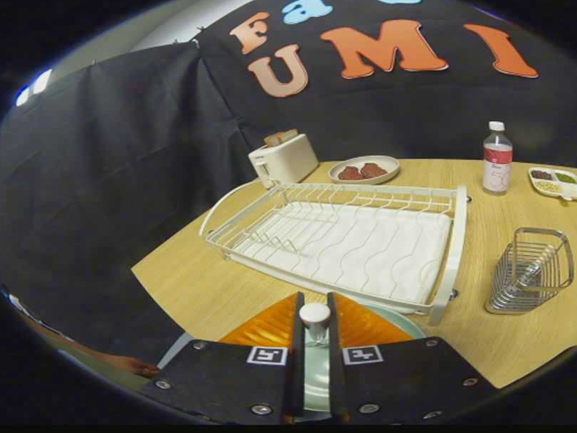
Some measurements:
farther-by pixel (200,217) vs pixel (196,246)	173mm
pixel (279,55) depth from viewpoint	700mm
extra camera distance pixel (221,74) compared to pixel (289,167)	237mm
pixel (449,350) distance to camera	57mm
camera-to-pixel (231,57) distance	815mm
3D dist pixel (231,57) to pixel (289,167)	739mm
